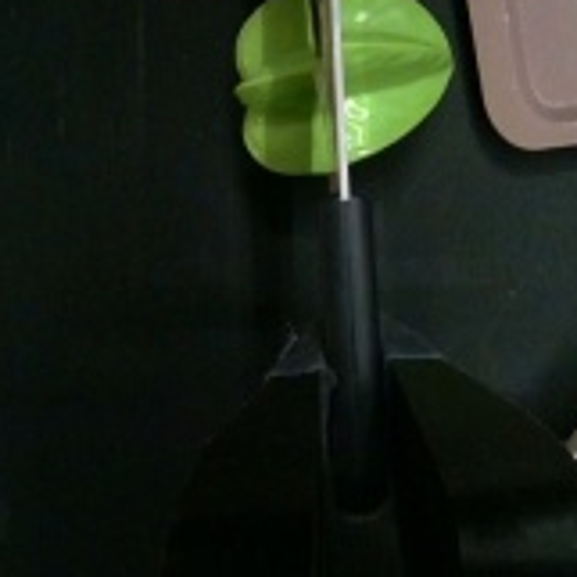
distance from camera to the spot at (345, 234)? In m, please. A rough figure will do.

0.12 metres

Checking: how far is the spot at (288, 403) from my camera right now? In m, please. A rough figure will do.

0.10 metres

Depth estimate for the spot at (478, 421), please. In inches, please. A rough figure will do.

4 inches

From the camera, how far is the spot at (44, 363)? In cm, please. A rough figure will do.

25 centimetres

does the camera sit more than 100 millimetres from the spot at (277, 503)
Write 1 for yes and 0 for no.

0

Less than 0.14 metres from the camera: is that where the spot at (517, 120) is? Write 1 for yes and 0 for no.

0

